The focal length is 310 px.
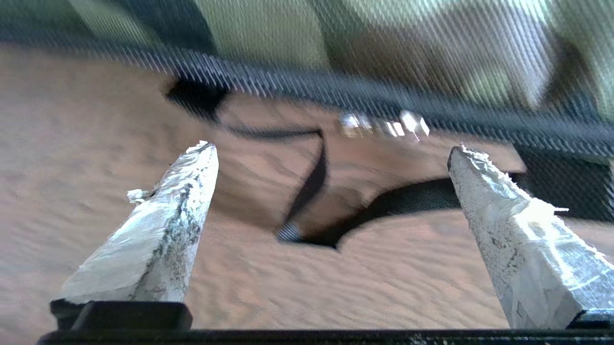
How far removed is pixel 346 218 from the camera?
26.8cm

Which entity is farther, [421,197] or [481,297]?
[481,297]

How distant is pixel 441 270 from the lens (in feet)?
0.876

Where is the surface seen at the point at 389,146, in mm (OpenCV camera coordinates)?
(63, -23, 240)

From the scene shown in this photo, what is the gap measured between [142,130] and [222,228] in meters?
0.116

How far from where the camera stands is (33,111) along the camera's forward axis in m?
0.299

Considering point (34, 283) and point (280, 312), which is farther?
point (34, 283)

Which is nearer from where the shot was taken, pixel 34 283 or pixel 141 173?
pixel 141 173

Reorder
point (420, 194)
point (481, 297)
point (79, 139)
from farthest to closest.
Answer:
point (79, 139) > point (481, 297) > point (420, 194)

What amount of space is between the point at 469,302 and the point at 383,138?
6.57 inches

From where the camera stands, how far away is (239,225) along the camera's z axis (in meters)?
0.295

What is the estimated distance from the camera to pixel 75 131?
29.7 centimetres

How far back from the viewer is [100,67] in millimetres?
268

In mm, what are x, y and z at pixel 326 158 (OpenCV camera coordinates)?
(15, -14, 254)

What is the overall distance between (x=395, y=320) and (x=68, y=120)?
0.367m

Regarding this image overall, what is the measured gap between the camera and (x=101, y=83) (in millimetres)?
273

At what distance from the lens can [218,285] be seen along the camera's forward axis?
32.6 cm

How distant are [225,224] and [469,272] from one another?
222 mm

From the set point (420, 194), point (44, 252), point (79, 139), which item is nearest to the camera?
point (420, 194)

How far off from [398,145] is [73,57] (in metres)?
0.290

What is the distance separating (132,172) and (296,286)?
19.5 centimetres

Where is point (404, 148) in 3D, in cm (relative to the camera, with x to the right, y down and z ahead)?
(7.4, -2.1, 23.8)

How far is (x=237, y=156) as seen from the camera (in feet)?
0.886
